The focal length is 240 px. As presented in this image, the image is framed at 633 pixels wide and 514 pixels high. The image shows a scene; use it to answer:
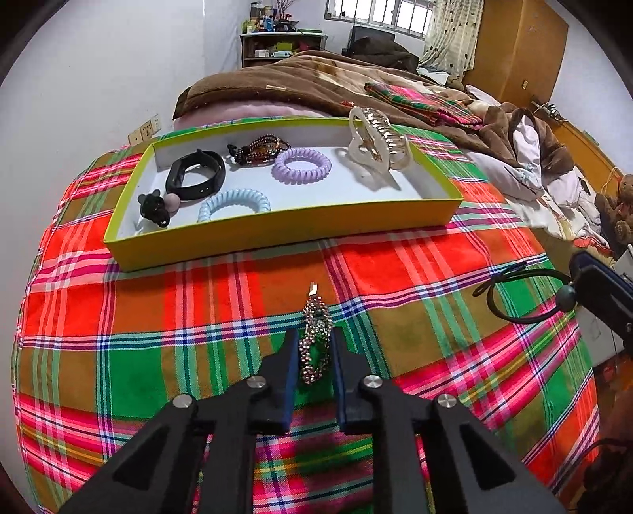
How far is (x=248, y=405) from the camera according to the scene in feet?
0.213

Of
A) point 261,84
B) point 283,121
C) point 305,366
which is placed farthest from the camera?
point 261,84

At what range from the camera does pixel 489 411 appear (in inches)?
4.19

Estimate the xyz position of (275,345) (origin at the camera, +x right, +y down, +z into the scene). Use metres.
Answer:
(-0.020, 0.040, 0.128)

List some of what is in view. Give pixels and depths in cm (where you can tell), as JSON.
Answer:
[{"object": "dark beaded bracelet", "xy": [257, 150]}, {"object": "black-and-pink bobble tie", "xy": [156, 206]}, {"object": "pale blue coil tie", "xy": [234, 199]}, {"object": "black hair tie", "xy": [518, 294]}, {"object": "purple coil tie", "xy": [303, 165]}, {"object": "sparkly rhinestone hair clip", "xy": [314, 335], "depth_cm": 12.6}]

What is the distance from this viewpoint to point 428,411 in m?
0.064

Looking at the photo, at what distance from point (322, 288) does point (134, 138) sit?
1202 mm

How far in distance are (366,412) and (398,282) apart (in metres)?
0.106

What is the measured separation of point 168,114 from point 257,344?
1436 millimetres

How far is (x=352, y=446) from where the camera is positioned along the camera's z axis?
0.323 ft

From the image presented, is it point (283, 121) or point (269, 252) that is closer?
point (269, 252)

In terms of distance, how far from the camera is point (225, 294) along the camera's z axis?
5.59 inches

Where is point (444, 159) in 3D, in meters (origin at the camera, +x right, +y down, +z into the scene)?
(0.190, -0.162, 0.284)

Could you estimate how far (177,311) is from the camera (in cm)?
13.2

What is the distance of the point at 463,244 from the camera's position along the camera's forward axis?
185 mm

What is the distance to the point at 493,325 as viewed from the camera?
0.145 m

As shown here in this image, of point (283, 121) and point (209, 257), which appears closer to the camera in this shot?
point (209, 257)

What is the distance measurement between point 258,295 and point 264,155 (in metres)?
0.146
